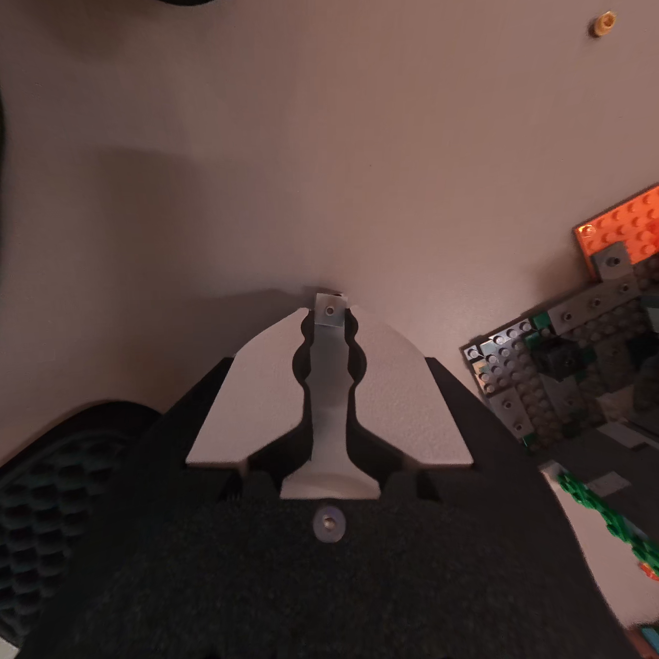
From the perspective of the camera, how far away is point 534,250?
153 mm

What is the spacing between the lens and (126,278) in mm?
156

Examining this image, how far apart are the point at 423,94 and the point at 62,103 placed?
0.595 ft

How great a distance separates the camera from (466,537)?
0.048 meters

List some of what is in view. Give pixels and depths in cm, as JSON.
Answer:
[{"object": "small grey one-stud plate", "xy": [330, 313], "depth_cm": 14.7}, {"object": "part-built lego model", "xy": [570, 356], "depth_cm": 14.2}]

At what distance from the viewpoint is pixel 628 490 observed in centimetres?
13.0

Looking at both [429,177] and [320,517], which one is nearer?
[320,517]

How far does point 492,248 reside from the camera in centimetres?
15.3

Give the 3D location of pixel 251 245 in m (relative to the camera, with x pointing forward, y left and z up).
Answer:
(0.153, 0.043, 0.046)

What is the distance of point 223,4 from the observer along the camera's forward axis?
0.131 metres

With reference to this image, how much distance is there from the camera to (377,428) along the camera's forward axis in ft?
0.232

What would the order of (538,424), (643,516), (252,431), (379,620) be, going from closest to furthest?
(379,620) → (252,431) → (643,516) → (538,424)

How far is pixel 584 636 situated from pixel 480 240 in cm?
15.3

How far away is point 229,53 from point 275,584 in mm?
201

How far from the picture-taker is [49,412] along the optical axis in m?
0.171

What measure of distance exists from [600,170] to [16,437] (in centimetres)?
37.2

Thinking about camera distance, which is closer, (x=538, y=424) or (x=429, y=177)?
(x=429, y=177)

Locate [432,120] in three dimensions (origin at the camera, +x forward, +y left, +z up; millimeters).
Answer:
(140, -53, 106)
